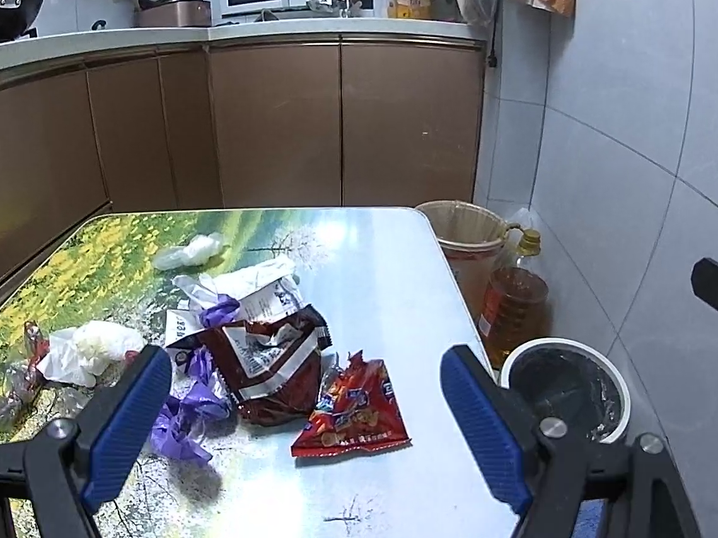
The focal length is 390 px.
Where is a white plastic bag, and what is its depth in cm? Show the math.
Pixel: (202, 247)
Endpoints: (153, 267), (223, 240)
Span in pixels = sqrt((223 - 153)^2 + (267 - 240)^2) = 75 px
Physical span: about 9.7 cm
Depth = focal length * physical span / span in pixels = 390 * 9.7 / 75 = 50.4 cm
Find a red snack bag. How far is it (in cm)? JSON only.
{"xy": [355, 416], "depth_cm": 25.7}
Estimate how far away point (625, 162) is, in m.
0.51
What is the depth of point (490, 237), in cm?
98.9
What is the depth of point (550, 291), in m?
0.84
